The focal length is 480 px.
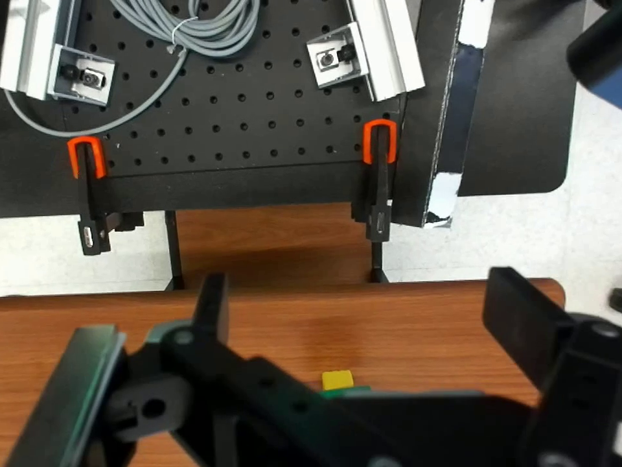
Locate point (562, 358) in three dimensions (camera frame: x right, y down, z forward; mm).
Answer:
(51, 26, 101)

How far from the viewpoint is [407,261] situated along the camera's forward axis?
1236 mm

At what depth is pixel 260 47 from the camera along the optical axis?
1.333 feet

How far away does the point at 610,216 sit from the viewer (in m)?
1.22

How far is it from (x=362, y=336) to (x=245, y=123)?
23.0cm

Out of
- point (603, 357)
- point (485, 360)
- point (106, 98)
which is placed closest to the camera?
point (603, 357)

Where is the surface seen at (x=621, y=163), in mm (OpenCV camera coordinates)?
(730, -166, 1178)

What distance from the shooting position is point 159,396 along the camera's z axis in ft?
0.36

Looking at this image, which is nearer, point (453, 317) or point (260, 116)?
point (260, 116)

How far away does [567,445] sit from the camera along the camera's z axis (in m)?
0.07

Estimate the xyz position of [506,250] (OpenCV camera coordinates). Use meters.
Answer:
(0.489, 0.042, 1.232)

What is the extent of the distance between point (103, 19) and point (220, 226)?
710 millimetres

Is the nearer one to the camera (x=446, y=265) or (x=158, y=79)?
(x=158, y=79)

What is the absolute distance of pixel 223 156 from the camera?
0.43 metres

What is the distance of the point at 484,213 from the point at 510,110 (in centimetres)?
80.8

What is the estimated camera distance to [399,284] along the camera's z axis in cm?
46.6

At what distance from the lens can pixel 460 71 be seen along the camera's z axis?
1.325ft

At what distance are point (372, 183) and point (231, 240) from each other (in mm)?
709

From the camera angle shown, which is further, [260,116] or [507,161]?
[507,161]

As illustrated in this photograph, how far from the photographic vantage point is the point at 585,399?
8.9 cm

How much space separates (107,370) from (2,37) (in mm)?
435

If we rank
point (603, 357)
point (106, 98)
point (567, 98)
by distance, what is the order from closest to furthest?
point (603, 357)
point (106, 98)
point (567, 98)

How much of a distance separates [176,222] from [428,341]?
755 millimetres
